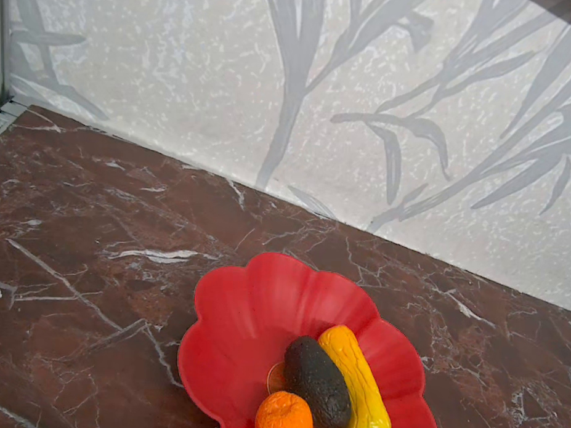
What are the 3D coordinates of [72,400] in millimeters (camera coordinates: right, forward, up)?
(-168, 307, -137)

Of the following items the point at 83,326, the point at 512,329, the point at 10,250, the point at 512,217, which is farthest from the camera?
the point at 512,217

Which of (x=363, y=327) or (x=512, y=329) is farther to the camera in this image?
(x=512, y=329)

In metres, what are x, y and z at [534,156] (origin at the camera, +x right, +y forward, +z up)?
(0.375, 0.652, 0.078)

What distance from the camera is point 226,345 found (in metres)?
0.39

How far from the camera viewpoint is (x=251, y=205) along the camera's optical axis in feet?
1.96

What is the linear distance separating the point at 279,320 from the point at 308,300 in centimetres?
4.0

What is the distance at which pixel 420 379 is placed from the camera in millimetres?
412

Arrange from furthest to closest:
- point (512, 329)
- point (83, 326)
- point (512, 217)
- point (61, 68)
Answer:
point (512, 217) > point (512, 329) > point (61, 68) > point (83, 326)

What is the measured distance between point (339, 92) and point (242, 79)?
0.444ft

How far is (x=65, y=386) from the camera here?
1.029ft

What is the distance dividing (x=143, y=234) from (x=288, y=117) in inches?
10.55

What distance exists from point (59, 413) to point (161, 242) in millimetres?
209

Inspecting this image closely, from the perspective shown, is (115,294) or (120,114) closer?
(115,294)

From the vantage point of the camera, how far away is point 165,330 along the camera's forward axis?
388mm

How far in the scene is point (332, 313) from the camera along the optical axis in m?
0.47

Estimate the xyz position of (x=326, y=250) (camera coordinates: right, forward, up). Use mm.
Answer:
(57, 597, -51)

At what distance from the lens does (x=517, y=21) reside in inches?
21.81

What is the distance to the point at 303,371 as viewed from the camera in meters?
0.37

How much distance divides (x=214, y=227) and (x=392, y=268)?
0.922 feet

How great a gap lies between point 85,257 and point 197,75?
289 millimetres

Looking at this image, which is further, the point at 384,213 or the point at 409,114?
the point at 384,213

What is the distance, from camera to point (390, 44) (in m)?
0.57
